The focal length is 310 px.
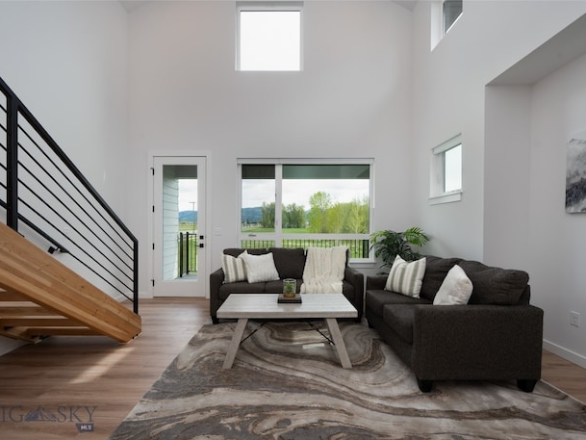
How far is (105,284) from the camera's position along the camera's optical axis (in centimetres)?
427

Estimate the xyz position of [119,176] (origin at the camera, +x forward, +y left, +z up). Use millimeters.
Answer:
(4650, 2594, 649)

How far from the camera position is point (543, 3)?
2404mm

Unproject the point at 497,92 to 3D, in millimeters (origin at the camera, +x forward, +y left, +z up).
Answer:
(3103, -2009, 1247)

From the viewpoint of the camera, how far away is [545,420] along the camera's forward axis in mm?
1877

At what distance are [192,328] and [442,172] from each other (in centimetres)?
370

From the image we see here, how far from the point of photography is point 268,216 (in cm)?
498

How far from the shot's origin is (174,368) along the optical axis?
2.49 metres

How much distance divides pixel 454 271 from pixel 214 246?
342 centimetres

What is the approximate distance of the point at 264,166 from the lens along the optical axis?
498cm

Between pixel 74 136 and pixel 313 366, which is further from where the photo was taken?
pixel 74 136

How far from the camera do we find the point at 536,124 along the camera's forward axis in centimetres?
306

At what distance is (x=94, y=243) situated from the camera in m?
4.02

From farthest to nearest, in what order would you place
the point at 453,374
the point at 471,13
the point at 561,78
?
the point at 471,13
the point at 561,78
the point at 453,374

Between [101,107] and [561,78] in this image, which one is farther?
[101,107]

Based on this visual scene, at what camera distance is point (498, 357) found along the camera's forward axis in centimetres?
217

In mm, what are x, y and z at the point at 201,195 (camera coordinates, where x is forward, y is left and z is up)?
(4874, 1431, 377)

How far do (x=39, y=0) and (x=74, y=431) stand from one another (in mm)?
3962

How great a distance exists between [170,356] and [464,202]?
131 inches

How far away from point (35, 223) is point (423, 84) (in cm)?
500

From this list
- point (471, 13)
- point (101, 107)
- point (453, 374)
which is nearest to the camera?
point (453, 374)

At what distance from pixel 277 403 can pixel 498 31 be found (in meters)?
3.63

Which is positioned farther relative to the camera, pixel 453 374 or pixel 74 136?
pixel 74 136
